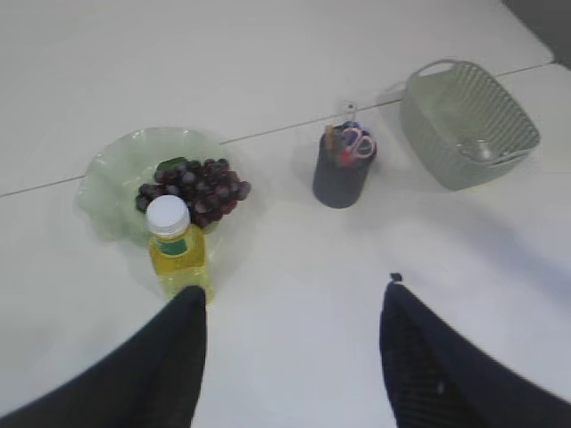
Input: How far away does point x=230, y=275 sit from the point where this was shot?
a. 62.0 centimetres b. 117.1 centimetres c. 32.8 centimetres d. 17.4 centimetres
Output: a. 62.0 centimetres
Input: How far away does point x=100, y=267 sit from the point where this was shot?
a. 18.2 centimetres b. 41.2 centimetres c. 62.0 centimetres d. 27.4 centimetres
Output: c. 62.0 centimetres
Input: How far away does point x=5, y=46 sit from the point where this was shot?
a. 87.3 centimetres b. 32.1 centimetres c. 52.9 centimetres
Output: a. 87.3 centimetres
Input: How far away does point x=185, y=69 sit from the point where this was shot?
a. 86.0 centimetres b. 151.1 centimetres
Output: a. 86.0 centimetres
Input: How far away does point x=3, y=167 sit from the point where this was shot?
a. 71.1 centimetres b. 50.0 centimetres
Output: a. 71.1 centimetres
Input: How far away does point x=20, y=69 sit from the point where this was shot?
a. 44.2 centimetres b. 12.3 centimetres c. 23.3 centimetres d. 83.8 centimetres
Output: d. 83.8 centimetres
